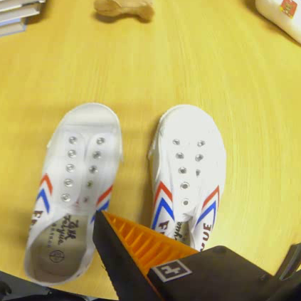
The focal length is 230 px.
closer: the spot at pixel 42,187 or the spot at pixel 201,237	The spot at pixel 42,187.
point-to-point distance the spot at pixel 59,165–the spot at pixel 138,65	0.241 m.
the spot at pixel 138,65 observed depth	0.353 m.
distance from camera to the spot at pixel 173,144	0.258 m.
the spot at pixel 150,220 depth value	0.267 m.
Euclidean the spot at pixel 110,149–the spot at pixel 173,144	0.078 m.
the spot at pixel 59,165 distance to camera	0.194 m.
